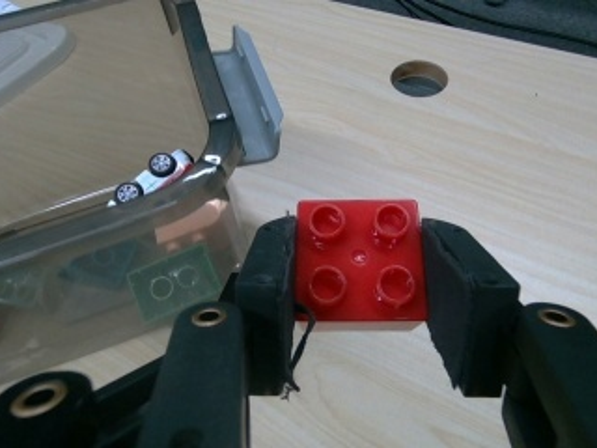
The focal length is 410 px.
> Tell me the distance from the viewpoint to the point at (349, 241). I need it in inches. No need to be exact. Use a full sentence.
The estimated depth of the point at (349, 241) from the camera is 4 inches.
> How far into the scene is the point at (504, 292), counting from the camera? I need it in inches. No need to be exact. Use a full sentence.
The point at (504, 292) lies at roughly 3 inches from the camera.
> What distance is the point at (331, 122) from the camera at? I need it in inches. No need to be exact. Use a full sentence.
The z-distance from the camera to the point at (331, 122) is 13 inches.
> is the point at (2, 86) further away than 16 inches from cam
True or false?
false
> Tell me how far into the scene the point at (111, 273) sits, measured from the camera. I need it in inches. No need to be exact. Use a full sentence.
The camera sees the point at (111, 273) at a depth of 7 inches.
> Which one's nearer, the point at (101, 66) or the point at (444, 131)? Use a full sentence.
Of the point at (101, 66) and the point at (444, 131), nearest the camera position is the point at (101, 66).
